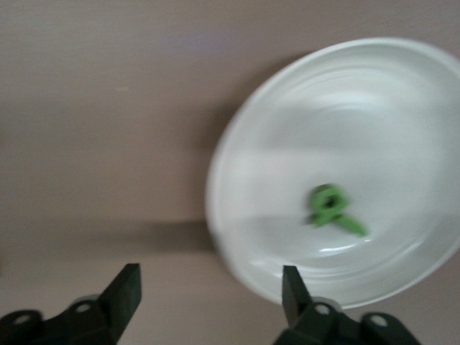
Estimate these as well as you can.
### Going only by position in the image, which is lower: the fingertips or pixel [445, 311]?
pixel [445, 311]

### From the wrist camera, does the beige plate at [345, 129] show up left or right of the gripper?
right

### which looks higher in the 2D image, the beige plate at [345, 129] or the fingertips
the beige plate at [345, 129]

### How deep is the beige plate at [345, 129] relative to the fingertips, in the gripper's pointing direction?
41 millimeters

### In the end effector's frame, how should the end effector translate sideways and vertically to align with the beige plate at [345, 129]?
91 millimeters to the right and 87 millimeters up

